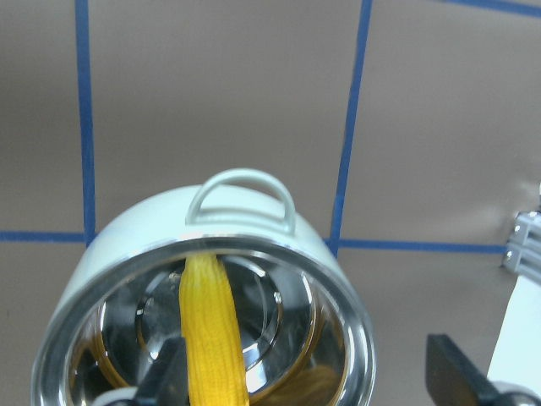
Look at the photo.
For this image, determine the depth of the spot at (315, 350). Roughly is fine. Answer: 351 millimeters
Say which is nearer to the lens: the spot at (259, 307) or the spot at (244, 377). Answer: the spot at (244, 377)
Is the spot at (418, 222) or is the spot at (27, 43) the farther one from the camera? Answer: the spot at (418, 222)
